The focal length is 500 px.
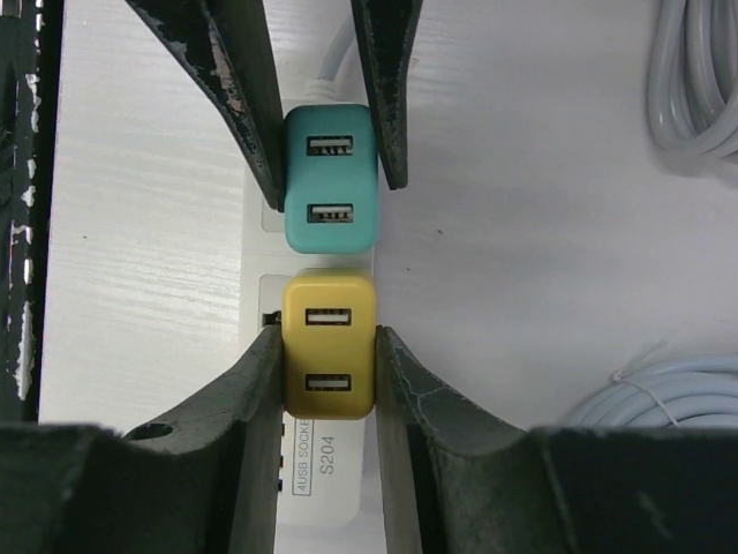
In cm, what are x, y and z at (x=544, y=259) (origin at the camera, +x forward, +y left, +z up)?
(21.4, -7.3, 0.7)

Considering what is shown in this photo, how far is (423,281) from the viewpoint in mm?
215

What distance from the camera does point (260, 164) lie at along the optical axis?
122mm

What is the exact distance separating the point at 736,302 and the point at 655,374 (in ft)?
0.154

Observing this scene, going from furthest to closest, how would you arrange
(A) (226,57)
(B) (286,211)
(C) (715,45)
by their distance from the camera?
1. (C) (715,45)
2. (B) (286,211)
3. (A) (226,57)

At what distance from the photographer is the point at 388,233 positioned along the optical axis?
21.3cm

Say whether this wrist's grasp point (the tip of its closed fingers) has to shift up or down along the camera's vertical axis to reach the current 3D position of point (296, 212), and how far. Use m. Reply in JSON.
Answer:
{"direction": "up", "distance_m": 0.035}

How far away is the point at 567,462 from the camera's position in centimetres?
3.4

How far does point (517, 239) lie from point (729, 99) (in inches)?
3.35

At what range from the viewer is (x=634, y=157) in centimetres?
20.9

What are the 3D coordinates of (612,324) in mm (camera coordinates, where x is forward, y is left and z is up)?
(217, -102, -20)

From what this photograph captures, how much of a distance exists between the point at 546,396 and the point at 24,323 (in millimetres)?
237

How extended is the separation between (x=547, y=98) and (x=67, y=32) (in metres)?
0.204

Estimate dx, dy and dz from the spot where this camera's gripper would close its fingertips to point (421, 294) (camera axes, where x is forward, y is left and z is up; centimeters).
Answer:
(6.7, -3.4, 1.0)

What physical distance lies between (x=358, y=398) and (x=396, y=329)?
85 millimetres

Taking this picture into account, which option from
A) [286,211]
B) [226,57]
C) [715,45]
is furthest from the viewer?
[715,45]

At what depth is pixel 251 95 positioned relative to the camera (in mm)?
107

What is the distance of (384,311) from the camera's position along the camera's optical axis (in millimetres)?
217

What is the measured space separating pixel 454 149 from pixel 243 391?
5.90 inches

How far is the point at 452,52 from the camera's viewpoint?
0.204 metres

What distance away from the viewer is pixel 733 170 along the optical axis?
0.209 metres

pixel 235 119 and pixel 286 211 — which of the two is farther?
pixel 286 211

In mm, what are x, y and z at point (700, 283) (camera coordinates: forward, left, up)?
(215, -137, -3)

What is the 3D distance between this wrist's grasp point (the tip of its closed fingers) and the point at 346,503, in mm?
80

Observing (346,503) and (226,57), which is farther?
(346,503)

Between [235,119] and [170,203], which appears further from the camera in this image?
[170,203]

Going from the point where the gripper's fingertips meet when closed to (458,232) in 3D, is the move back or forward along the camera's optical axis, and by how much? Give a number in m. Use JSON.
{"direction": "forward", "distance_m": 0.064}
